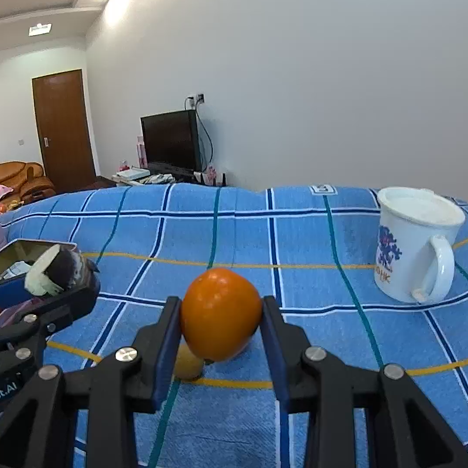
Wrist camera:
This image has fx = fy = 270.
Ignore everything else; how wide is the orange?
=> Something like 3.3 centimeters.
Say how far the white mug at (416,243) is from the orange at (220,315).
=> Straight line: 19.7 centimeters.
